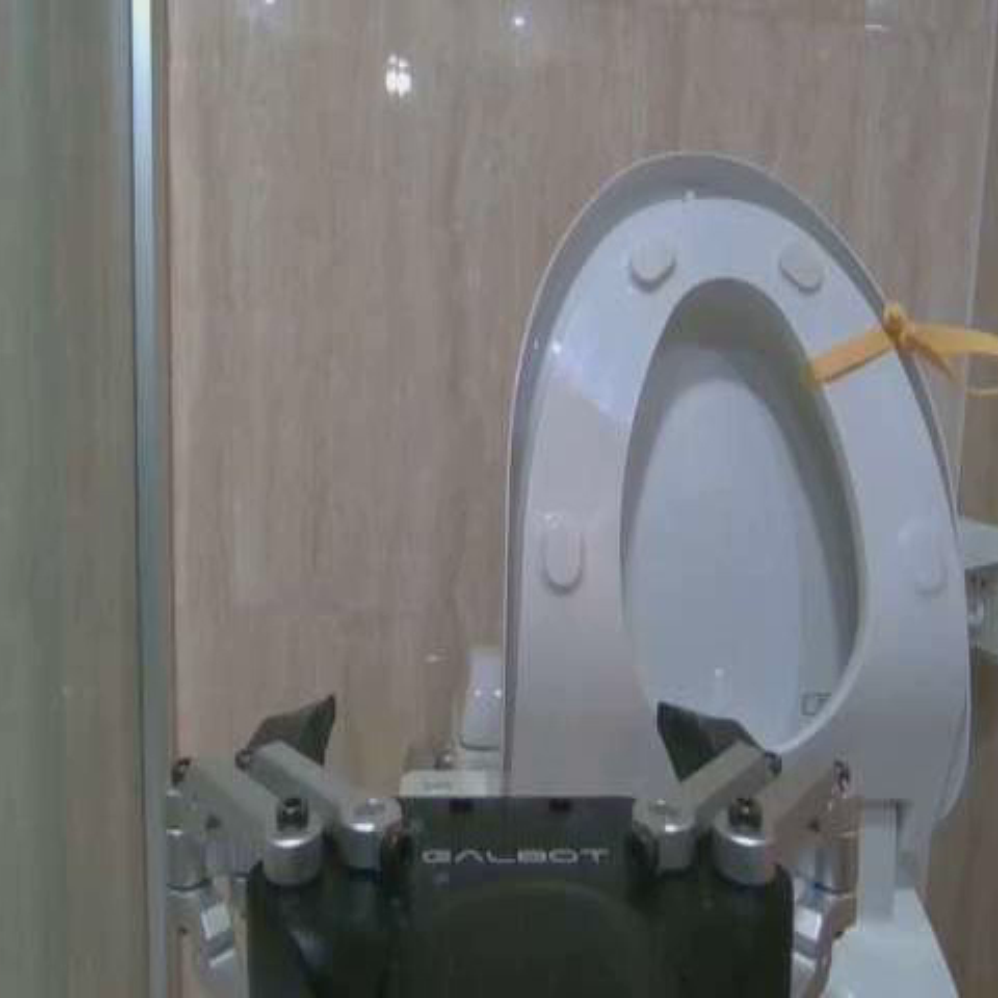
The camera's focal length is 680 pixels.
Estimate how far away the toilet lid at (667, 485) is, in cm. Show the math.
Real span ≈ 34.4 cm
Edges: (511, 483), (949, 489)
Span in the image = sqrt((949 - 511)^2 + (489 - 483)^2) = 438 px
Depth = focal length * real span / span in the image = 680 * 34.4 / 438 = 53.4 cm
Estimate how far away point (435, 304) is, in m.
0.838
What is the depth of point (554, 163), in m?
0.832
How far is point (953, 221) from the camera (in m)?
0.857
